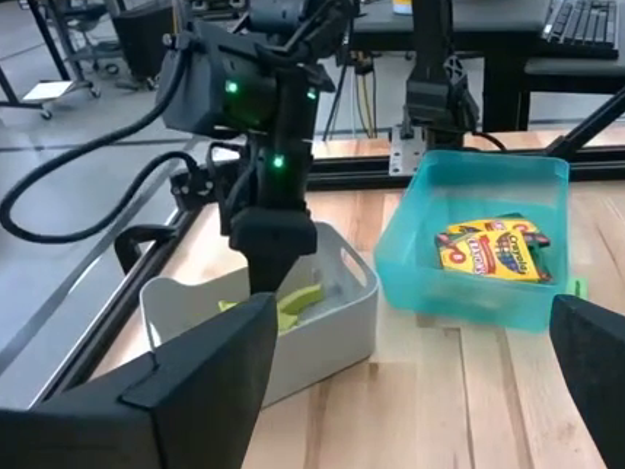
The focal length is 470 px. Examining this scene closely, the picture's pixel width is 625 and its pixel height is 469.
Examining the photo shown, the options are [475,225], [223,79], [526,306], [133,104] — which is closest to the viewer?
[223,79]

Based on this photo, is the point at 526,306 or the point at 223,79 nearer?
the point at 223,79

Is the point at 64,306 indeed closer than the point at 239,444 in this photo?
No

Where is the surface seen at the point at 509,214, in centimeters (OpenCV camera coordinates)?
(24.5, -2.4, 56.2)

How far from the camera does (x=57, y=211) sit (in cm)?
254.2

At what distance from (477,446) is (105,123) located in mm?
3650

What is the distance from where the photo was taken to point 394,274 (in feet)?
1.495

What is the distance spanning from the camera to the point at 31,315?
1893 millimetres

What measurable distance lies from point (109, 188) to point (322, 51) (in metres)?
2.554

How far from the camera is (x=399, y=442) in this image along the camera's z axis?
1.198 ft

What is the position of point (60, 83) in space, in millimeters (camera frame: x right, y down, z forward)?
(-1964, -1189, 3948)

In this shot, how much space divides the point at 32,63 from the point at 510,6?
4.678m

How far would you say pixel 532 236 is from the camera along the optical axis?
0.506m

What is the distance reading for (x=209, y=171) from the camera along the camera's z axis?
1.278 feet

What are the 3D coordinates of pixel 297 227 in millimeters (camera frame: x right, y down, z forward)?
(-9, -5, 350)

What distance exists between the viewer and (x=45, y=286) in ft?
6.685

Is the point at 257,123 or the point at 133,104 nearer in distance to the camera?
the point at 257,123

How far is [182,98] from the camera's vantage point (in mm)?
339

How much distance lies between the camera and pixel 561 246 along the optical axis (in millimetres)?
482

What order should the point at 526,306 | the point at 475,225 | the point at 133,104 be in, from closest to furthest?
the point at 526,306 < the point at 475,225 < the point at 133,104

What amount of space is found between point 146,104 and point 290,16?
3.680 meters

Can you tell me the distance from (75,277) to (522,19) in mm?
1899

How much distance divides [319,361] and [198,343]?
0.347 metres
